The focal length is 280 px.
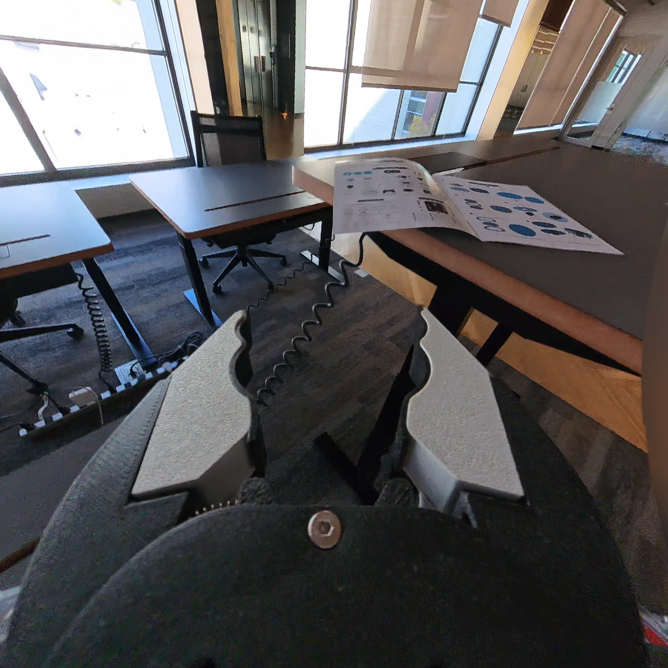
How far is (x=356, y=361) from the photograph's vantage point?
5.723 feet

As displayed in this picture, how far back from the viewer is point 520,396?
166.9 cm

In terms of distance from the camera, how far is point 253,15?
215.6cm

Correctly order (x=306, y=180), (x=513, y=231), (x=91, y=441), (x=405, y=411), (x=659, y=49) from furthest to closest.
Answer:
(x=659, y=49), (x=91, y=441), (x=306, y=180), (x=513, y=231), (x=405, y=411)

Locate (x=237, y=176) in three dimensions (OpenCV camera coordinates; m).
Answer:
(-0.572, -0.935, 1.660)

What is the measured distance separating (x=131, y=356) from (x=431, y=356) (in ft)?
6.303

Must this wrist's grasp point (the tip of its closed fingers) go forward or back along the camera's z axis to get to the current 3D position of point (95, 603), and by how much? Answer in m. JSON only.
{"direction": "back", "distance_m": 0.110}

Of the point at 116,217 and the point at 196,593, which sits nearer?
the point at 196,593

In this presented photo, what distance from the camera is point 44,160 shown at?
2296mm

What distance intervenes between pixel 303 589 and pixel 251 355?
1.721 m

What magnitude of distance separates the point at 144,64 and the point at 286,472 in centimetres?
344.3

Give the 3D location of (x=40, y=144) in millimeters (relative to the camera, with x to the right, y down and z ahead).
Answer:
(-2346, -1513, 2238)

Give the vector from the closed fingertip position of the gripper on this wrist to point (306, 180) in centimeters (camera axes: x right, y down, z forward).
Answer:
(-5.0, -27.2, 36.9)

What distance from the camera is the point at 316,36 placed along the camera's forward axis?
310.9 cm

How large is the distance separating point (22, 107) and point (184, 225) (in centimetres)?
227.2

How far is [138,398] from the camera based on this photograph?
1415 mm

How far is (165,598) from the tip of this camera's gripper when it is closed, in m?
0.125

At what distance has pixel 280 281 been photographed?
2.236 meters

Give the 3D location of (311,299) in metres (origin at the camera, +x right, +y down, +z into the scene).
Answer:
(-0.168, -0.266, 2.129)

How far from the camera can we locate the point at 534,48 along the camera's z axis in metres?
4.887

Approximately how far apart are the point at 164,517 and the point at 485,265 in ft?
1.247

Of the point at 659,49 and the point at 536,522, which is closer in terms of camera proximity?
the point at 536,522

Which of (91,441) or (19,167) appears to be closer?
(91,441)

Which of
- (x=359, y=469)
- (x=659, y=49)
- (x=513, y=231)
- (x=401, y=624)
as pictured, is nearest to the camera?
(x=401, y=624)

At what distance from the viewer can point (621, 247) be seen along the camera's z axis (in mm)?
419

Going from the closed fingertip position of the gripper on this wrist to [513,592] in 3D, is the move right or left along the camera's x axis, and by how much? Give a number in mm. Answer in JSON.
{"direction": "right", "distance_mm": 28}

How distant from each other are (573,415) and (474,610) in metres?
2.123
